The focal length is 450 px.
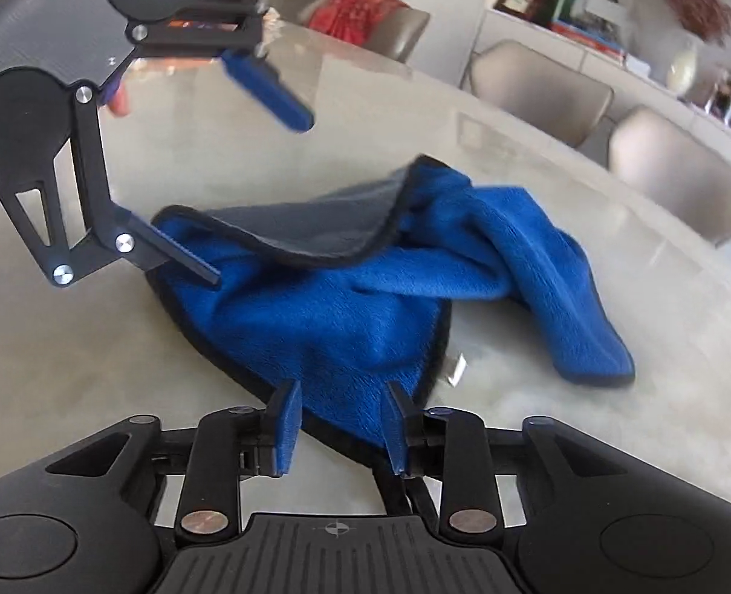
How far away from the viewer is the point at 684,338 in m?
0.327

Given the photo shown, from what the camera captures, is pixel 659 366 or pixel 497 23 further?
pixel 497 23

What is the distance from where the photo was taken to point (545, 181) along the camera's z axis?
520 millimetres

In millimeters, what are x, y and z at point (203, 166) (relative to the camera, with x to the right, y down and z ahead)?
(-126, -102, 328)

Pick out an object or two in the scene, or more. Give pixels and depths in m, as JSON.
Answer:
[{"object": "vase", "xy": [683, 63], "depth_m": 1.111}]

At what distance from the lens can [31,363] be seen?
159 mm

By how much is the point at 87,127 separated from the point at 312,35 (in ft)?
3.320

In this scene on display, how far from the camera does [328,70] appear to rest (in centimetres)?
68.6

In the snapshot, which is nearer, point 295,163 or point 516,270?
point 516,270

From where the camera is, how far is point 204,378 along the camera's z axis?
0.185m

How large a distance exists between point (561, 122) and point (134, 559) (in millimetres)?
1385

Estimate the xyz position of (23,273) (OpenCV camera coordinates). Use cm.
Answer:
(-18.5, -1.2, 19.4)

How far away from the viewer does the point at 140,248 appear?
158 mm

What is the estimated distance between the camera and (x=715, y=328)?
0.364 m

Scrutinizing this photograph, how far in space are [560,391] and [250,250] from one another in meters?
0.184

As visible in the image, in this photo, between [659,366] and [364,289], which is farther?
[659,366]

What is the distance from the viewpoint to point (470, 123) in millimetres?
640

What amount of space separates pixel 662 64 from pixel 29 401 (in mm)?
1969
